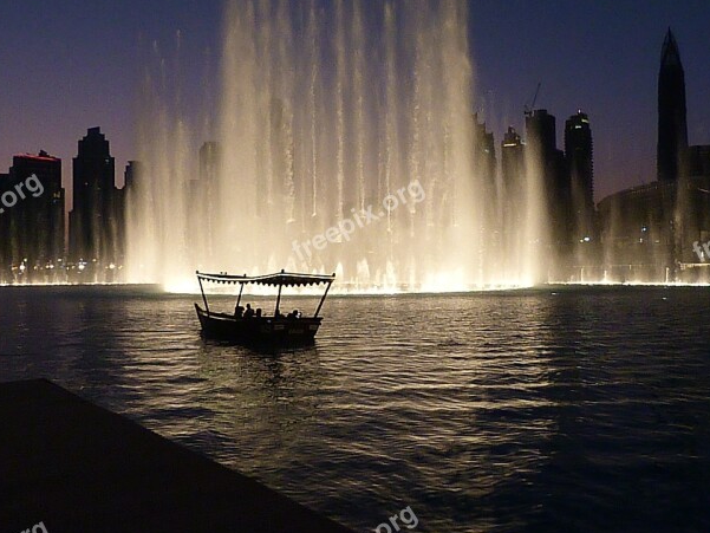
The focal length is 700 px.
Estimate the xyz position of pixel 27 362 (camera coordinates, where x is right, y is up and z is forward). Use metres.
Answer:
(-13.21, -3.87, 28.94)

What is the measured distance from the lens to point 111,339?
117 ft

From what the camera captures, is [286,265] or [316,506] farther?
[286,265]

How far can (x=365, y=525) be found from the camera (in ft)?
31.0

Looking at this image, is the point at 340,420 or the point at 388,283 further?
the point at 388,283

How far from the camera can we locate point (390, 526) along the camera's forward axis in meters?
9.43

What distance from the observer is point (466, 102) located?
59503mm

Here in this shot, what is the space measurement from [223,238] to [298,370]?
40013mm

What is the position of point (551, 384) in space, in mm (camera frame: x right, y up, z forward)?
(5893, -3551, 20789)

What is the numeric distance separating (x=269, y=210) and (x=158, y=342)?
29485mm

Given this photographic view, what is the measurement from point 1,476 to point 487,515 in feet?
20.3

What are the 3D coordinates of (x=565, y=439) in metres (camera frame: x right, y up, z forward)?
(4.30, -3.53, 14.15)

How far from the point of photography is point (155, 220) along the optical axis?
78.2 meters

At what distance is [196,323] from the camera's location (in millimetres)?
42662

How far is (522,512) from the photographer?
32.8ft

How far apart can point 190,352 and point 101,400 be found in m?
9.74

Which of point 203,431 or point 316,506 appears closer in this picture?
point 316,506

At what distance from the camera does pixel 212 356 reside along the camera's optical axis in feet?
91.4

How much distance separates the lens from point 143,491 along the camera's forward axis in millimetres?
7497

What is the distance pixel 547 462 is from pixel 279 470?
187 inches

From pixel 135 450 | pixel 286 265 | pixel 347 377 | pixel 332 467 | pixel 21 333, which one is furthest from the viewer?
pixel 286 265

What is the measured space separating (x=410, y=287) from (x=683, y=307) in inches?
1020

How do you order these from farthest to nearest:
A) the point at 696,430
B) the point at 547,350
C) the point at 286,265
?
the point at 286,265
the point at 547,350
the point at 696,430
